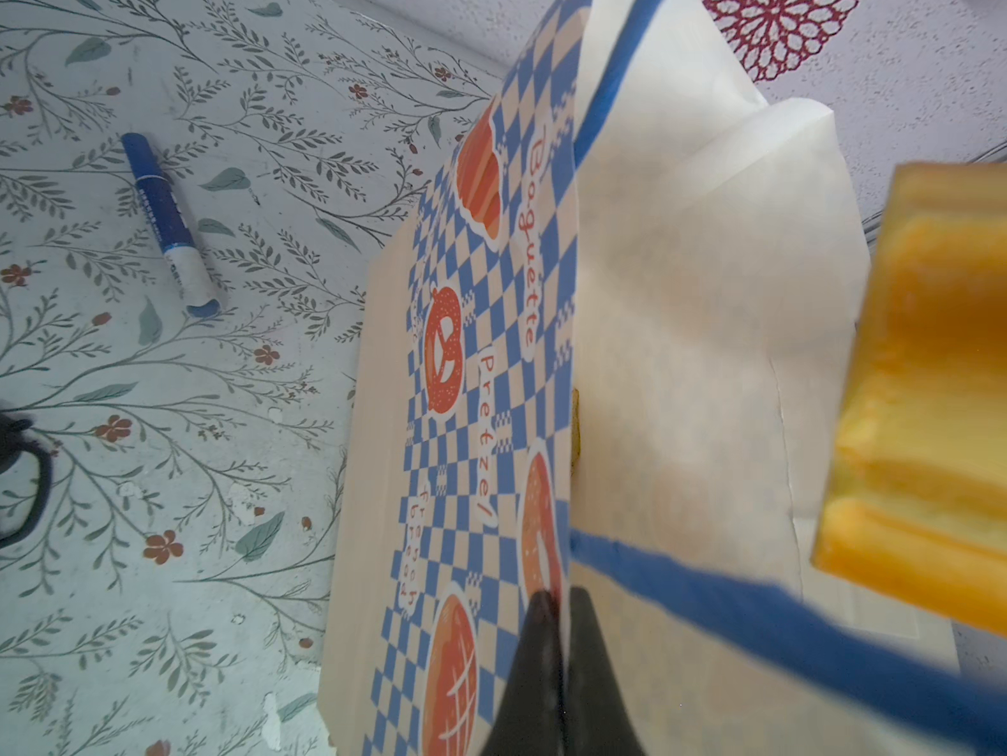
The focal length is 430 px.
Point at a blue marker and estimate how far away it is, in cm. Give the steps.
Location: (166, 225)
Edge pixels: (129, 133), (209, 316)
Apparent size = √((209 - 129)² + (316 - 133)²) = 200 px
Physical size ≈ 13.6 cm
Distance from the camera = focal length × physical size / apparent size = 430 × 13.6 / 200 = 29.2 cm
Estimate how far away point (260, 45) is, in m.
0.369
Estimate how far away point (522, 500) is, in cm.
10.4
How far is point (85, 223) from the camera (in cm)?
28.5
